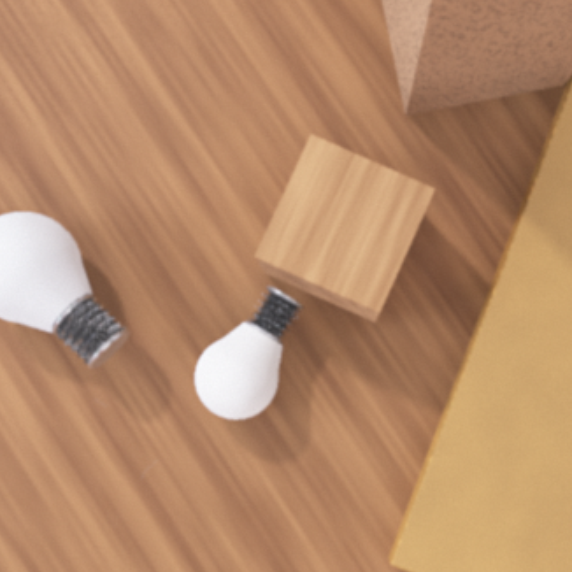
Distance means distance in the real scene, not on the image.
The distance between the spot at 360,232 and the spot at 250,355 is 5.1 cm.
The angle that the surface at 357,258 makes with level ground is 0 degrees.
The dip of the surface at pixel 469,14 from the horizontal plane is 90 degrees.
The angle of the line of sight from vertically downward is 7 degrees.
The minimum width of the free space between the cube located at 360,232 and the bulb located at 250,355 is 0.4 cm.
